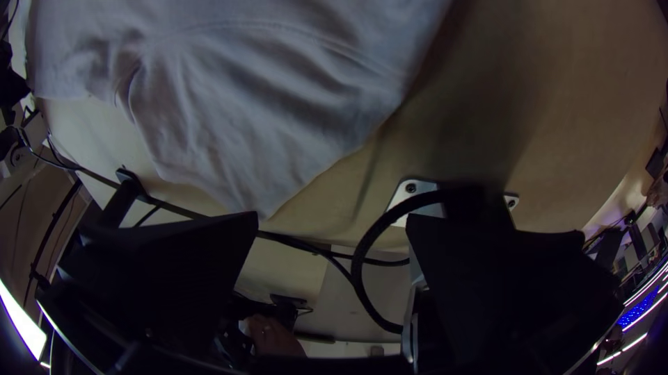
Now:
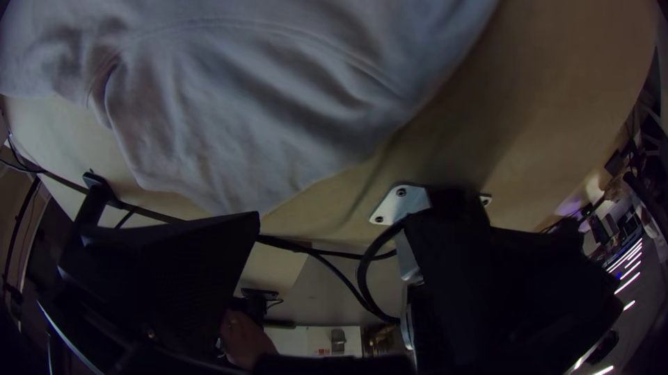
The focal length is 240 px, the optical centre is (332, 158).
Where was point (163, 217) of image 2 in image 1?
[188, 212]
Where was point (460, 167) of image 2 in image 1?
[475, 160]
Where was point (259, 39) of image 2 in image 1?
[245, 36]
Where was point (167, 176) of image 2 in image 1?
[184, 168]
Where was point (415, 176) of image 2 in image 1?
[424, 170]
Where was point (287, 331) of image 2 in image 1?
[327, 345]
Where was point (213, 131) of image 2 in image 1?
[219, 123]
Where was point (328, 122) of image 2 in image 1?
[317, 109]
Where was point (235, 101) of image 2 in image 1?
[233, 93]
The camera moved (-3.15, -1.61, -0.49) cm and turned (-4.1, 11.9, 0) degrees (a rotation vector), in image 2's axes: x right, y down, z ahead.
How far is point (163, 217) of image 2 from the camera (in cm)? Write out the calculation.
Same point in image 1: (188, 212)
Lens distortion: too large to triangulate
Estimated depth ≈ 20.2 cm
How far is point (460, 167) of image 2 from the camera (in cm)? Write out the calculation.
Same point in image 1: (475, 160)
Lens distortion: too large to triangulate
Estimated depth ≈ 16.1 cm
